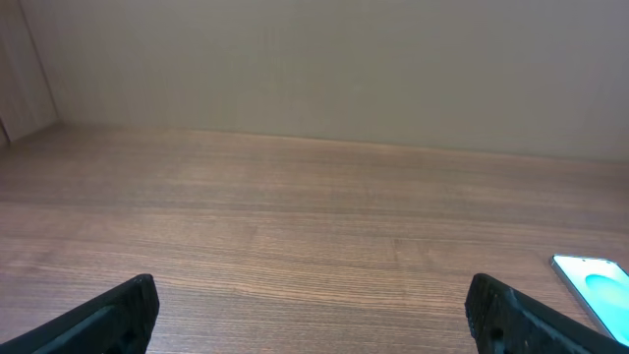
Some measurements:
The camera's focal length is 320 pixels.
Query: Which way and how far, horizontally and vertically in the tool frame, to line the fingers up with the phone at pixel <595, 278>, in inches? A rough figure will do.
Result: 12 inches to the right and 7 inches down
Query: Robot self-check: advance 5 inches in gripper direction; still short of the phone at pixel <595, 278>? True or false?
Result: True
